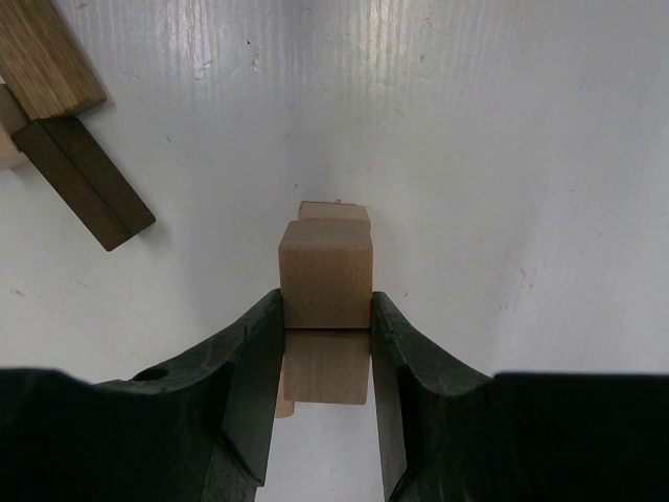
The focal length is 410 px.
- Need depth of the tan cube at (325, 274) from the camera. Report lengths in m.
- Approx. 0.134 m
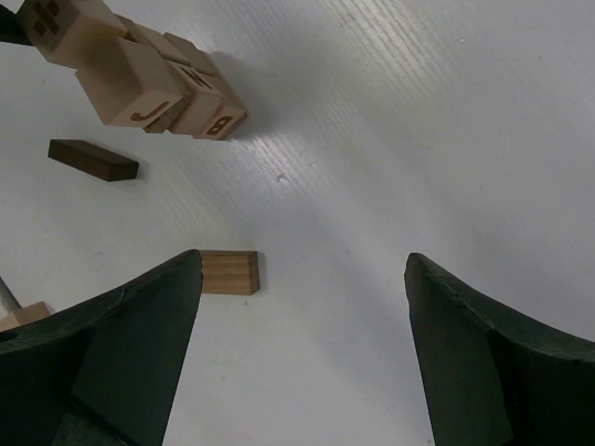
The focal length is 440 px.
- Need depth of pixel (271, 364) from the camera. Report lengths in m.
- Approx. 0.337 m
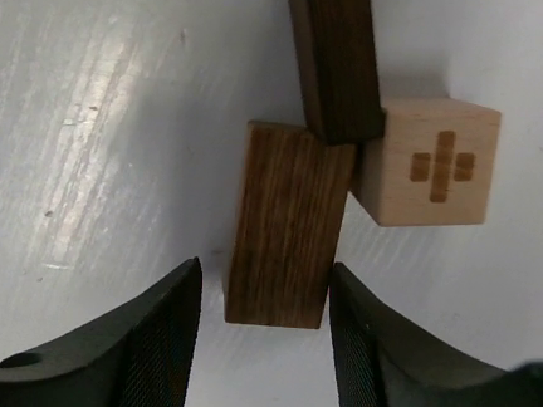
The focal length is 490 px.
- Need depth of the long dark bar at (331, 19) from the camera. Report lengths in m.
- Approx. 0.109 m
